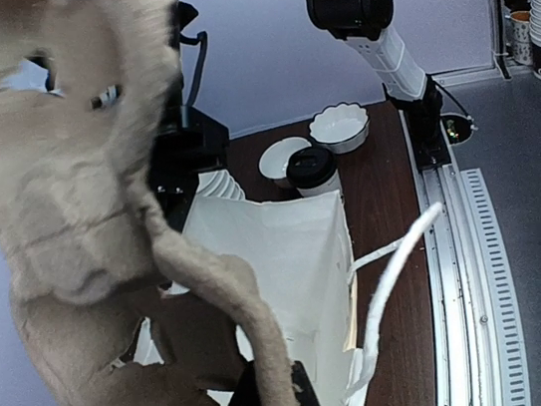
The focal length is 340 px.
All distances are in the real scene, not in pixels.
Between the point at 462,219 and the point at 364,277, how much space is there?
19.2 cm

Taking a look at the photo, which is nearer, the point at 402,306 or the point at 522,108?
the point at 402,306

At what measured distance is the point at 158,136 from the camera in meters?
0.17

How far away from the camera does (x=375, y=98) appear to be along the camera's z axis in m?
0.84

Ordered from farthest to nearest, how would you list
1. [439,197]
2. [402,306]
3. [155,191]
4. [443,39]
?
[443,39]
[439,197]
[402,306]
[155,191]

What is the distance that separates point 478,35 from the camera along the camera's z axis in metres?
0.63

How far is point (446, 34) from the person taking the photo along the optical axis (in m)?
0.65

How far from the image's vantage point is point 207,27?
0.74 m

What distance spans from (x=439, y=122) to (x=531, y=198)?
0.764ft

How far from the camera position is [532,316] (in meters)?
0.35

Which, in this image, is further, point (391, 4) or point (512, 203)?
point (512, 203)

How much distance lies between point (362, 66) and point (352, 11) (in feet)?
1.54

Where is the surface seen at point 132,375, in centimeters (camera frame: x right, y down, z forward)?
(-4.9, 6.1, 10.2)

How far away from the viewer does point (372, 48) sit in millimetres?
393

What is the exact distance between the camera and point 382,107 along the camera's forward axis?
751 mm

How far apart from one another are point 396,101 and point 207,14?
0.49 m

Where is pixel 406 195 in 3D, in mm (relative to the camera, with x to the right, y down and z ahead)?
(246, -14, 571)

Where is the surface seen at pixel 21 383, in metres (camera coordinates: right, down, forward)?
(-0.519, 0.376, 0.495)

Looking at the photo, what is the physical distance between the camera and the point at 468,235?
47.0cm

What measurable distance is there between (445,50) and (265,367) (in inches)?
33.67

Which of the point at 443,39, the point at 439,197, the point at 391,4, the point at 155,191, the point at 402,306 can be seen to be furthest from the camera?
the point at 443,39

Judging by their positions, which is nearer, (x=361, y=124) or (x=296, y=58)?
(x=361, y=124)

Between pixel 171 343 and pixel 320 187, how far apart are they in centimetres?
45.3
